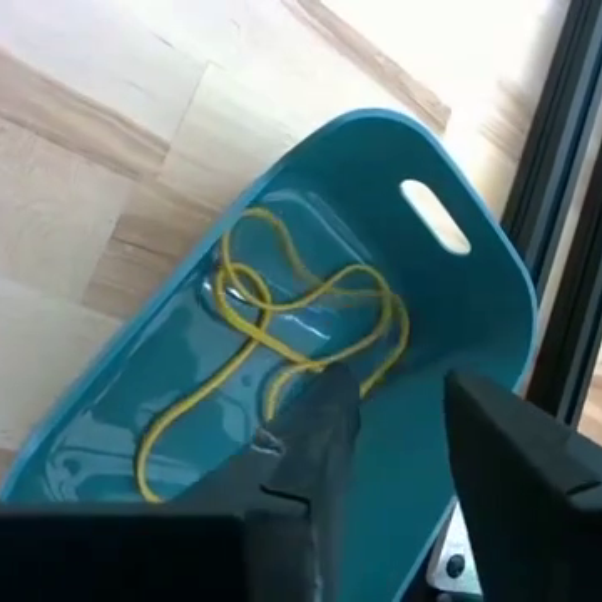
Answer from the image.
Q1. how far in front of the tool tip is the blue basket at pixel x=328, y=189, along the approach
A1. Still 9.3 centimeters.

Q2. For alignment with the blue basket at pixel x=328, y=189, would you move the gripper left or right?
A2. For the blue basket at pixel x=328, y=189, it's left.

